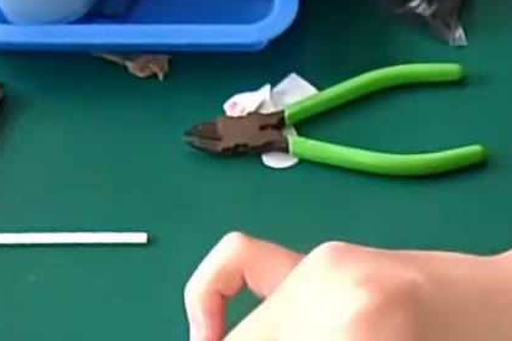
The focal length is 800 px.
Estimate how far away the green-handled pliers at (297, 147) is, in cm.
35.8
